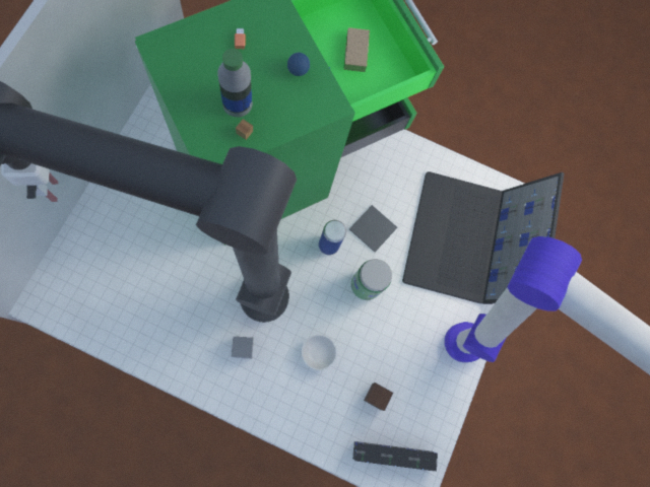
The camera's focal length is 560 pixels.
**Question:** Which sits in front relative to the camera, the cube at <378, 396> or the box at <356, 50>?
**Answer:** the box

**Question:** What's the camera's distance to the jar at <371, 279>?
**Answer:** 1.23 meters

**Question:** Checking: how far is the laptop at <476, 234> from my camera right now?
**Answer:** 1.42 meters

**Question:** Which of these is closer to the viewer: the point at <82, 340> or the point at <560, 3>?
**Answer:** the point at <82, 340>

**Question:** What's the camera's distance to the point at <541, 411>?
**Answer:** 1.94 meters

